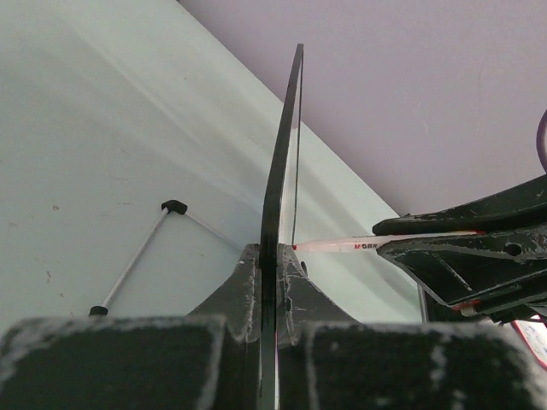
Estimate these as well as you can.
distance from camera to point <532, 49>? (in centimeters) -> 66.6 centimeters
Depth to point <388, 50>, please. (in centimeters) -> 72.4 centimeters
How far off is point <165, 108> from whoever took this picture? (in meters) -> 0.458 meters
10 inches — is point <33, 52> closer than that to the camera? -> no
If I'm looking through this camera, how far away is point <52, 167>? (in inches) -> 11.6 inches
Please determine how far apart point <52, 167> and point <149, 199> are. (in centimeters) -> 8.3 centimeters
